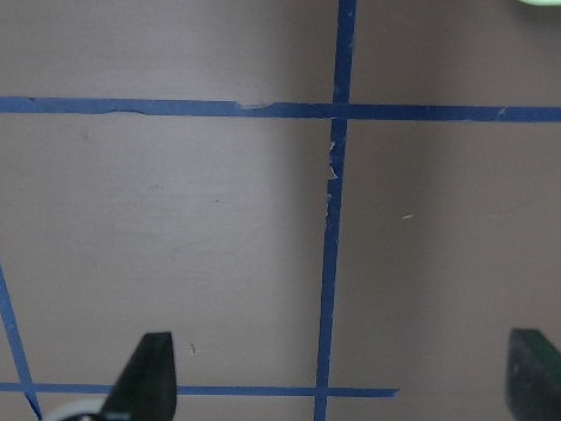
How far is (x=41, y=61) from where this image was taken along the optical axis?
1.089 feet

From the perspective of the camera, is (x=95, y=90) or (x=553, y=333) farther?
(x=553, y=333)

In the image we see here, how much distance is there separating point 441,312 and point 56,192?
11.19 inches

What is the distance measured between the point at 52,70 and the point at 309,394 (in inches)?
12.03

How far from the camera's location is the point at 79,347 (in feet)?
1.426

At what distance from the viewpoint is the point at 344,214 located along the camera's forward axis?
1.229 feet

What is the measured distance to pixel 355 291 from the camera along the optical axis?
1.326 feet

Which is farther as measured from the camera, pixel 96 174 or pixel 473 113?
pixel 96 174

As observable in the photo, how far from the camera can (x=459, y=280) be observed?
39.7 centimetres

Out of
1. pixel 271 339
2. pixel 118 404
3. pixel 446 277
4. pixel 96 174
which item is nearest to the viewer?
pixel 118 404

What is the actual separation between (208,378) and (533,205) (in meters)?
0.277

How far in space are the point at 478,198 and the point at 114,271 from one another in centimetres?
25.7

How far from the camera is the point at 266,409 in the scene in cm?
46.2

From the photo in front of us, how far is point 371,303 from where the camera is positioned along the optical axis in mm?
409

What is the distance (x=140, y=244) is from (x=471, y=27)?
254 millimetres

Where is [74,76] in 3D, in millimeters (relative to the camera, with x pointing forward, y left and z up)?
(336, 123, 80)

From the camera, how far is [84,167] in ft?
1.189

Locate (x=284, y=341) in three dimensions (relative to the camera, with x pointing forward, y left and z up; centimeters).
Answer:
(42.8, -0.3, -10.1)

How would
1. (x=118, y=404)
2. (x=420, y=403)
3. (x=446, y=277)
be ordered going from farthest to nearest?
(x=420, y=403)
(x=446, y=277)
(x=118, y=404)

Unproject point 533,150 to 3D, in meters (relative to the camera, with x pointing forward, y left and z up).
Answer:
(0.349, -0.161, 0.038)

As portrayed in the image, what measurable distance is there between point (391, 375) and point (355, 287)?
0.302ft

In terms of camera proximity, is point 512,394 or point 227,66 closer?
point 512,394

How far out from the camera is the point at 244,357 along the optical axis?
43.6 centimetres
